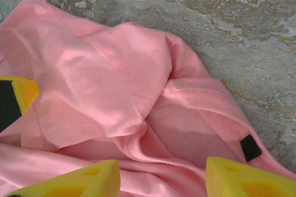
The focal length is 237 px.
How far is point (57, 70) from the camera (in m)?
0.248
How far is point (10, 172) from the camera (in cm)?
25.5
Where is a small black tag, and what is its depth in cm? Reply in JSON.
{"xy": [250, 147], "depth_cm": 17.7}
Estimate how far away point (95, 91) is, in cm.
21.8
